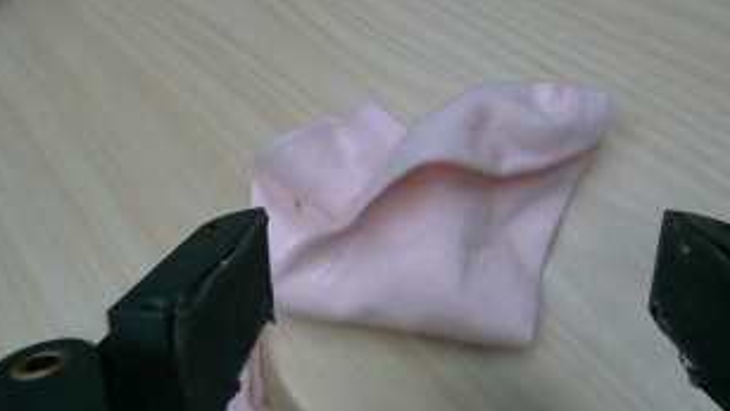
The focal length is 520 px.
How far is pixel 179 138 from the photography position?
0.712ft

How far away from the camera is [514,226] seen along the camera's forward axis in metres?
0.16

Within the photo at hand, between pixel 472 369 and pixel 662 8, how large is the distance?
16.0 centimetres

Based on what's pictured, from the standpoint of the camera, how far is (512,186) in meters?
0.16

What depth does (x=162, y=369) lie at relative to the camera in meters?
0.07

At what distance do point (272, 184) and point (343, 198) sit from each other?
1.18 inches

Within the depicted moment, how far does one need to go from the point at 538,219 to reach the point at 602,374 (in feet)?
0.17

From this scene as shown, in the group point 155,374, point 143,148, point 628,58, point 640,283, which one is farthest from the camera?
point 143,148

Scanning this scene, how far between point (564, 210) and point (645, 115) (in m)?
0.05

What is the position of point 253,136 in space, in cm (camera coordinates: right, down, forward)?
(-4.3, -2.7, 20.9)

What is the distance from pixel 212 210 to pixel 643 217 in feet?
0.49

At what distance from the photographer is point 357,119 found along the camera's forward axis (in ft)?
0.56

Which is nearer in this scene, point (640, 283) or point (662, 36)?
point (640, 283)

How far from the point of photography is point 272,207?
18.3 cm

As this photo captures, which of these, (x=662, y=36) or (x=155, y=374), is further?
(x=662, y=36)

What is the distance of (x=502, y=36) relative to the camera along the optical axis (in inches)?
8.06

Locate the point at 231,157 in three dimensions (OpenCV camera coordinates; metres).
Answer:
(-0.051, -0.018, 0.206)

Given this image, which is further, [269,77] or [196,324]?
[269,77]

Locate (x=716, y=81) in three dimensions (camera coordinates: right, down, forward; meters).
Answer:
(0.127, -0.045, 0.175)

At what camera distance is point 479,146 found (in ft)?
0.48

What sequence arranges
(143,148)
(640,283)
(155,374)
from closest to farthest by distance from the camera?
(155,374) → (640,283) → (143,148)

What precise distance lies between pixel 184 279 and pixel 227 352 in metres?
0.01

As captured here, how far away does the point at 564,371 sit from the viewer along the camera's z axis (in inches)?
5.65
